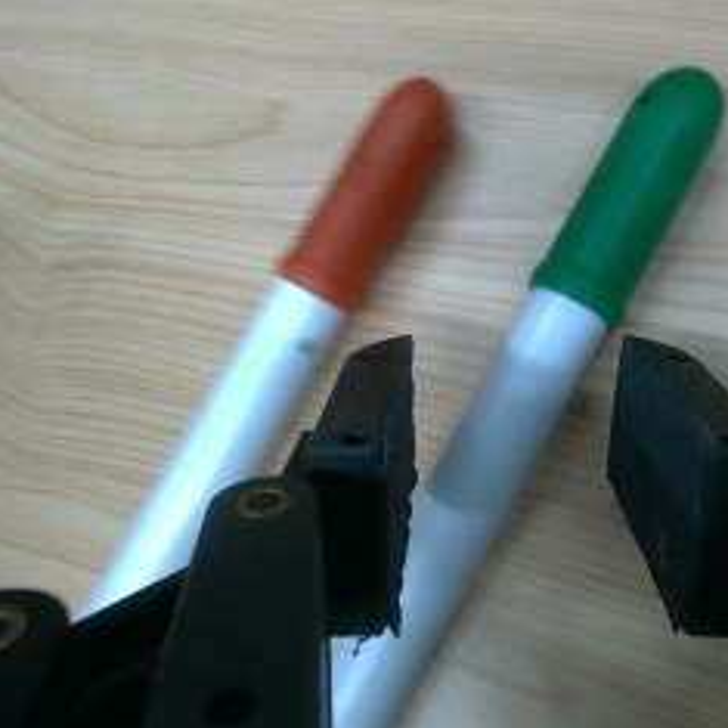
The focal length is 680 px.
If a tape measure were stretched from the green-capped marker seen at (596, 261) to the orange marker seen at (382, 181), which way would it unroll in the image, right or left?
A) left B) right
A
On a mirror-reversed display of this view, which side of the orange marker seen at (382, 181) would the green-capped marker seen at (596, 261) show up on, right or left?
A) right B) left
B
